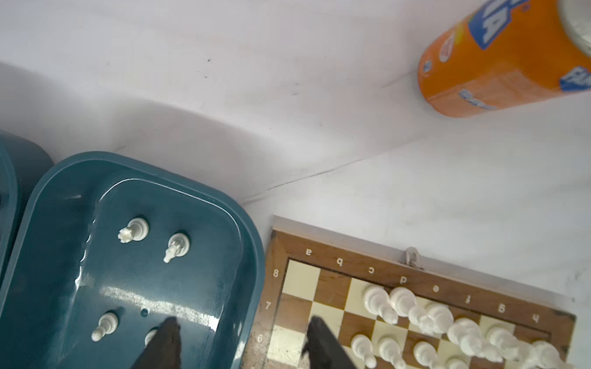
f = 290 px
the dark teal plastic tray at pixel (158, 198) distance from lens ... 23.8 cm
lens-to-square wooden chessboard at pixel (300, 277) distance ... 24.4 cm
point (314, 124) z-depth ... 25.5 cm
